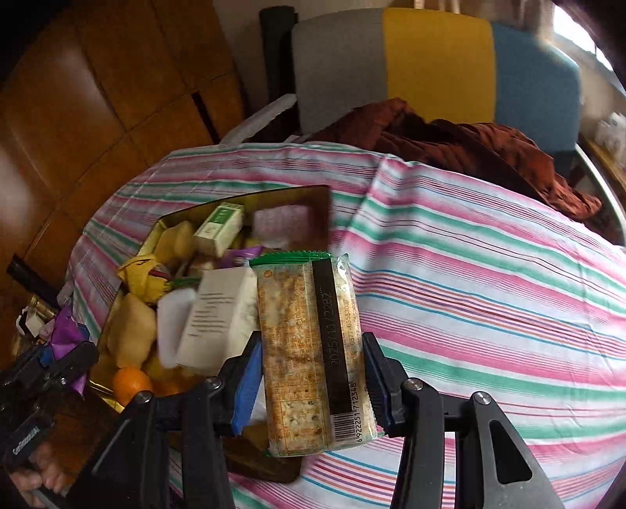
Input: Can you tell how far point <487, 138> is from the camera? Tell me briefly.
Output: The camera is separated from point <487, 138> by 0.326 m.
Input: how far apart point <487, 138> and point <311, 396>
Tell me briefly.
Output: Straight-line distance, point <487, 138> to point <311, 396>: 0.529 m.
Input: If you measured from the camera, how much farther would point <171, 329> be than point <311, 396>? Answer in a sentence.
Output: The difference in camera distance, point <171, 329> minus point <311, 396>, is 0.127 m.
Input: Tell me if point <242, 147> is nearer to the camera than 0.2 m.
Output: Nope.
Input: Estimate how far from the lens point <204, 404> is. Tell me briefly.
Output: Along the camera's viewing axis, point <204, 404> is 0.065 m out.
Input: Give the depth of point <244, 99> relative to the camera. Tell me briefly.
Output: Point <244, 99> is at a depth of 1.116 m.
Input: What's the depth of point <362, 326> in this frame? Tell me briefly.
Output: The scene depth at point <362, 326> is 0.215 m.
